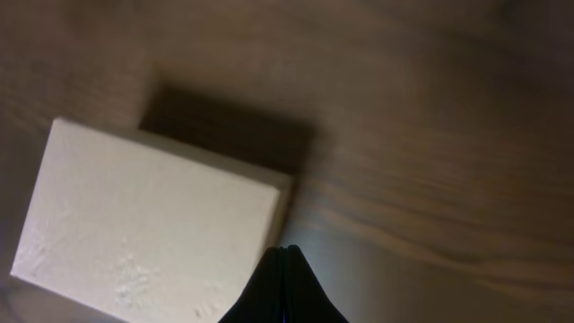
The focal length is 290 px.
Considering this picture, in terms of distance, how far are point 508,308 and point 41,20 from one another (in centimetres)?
60.5

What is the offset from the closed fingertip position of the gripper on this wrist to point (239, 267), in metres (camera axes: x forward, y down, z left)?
(0.118, 0.044, 0.033)

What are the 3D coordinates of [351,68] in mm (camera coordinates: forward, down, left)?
(296, -93, -68)

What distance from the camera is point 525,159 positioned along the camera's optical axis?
275 millimetres

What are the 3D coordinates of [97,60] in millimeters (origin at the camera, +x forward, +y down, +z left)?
(340, -117, 220)

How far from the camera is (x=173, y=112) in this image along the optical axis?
1.072 ft

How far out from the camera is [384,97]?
29.2 centimetres

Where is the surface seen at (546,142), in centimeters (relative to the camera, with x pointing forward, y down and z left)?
(27.2, -1.7, -24.7)

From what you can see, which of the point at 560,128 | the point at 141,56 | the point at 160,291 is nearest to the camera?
the point at 160,291

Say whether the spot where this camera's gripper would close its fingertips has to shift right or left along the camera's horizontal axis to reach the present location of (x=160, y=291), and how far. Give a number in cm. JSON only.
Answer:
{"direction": "left", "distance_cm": 9.4}

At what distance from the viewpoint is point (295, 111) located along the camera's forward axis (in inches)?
12.07

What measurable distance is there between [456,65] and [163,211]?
0.972 feet

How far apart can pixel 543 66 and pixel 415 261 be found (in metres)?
0.220

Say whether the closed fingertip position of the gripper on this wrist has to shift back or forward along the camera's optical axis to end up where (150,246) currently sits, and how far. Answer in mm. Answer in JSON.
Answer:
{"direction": "forward", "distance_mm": 127}

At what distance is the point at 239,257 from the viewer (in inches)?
8.39

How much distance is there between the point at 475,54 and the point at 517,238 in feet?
0.597

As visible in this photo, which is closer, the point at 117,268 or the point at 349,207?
the point at 117,268

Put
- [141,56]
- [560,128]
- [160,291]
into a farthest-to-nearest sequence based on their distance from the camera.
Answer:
[141,56]
[560,128]
[160,291]

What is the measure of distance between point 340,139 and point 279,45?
11.8 cm

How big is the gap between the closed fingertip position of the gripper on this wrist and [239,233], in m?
0.125

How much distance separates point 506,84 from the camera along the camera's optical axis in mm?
275

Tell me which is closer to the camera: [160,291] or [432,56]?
[160,291]

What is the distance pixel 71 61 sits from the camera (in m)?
0.345

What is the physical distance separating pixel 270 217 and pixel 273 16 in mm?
215

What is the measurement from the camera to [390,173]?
0.964ft

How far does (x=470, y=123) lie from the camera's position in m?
0.281

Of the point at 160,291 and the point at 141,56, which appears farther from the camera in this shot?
the point at 141,56
